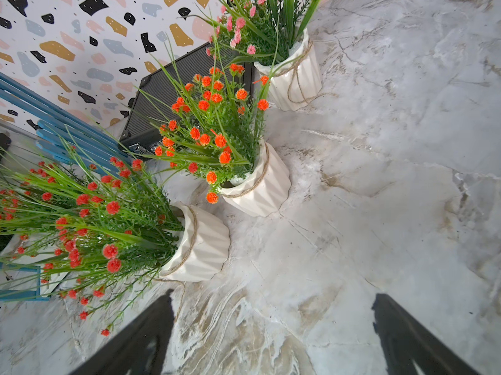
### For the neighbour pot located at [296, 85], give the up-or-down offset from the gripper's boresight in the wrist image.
up: 74 millimetres

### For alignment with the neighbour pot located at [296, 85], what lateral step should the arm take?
right: 30 millimetres

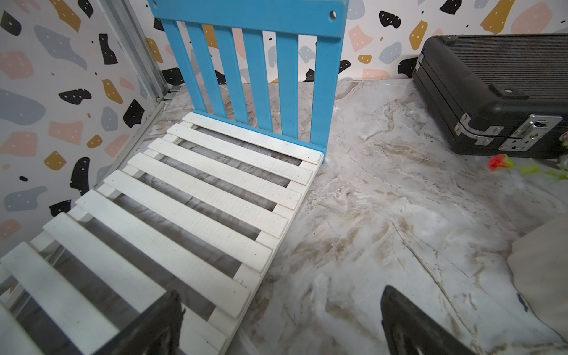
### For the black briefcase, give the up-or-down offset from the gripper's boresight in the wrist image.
up: 82 millimetres

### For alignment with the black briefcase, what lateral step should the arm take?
right: 229 millimetres

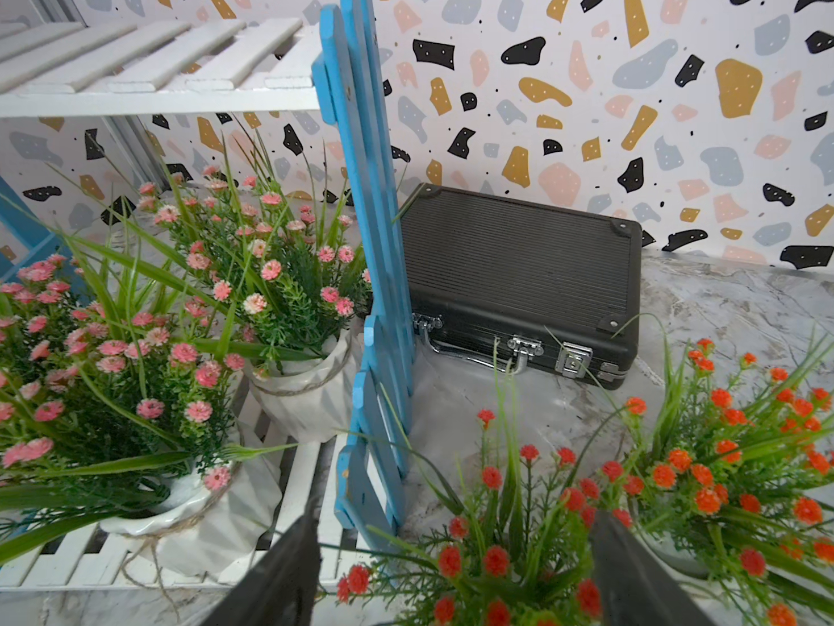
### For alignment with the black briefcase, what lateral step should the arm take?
right: 67 millimetres

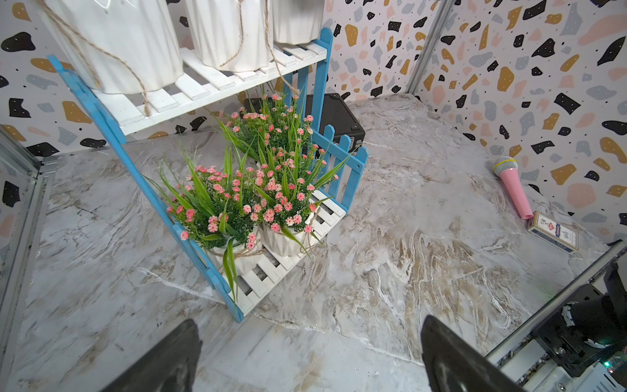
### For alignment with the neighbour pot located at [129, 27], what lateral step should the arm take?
left: 140 millimetres

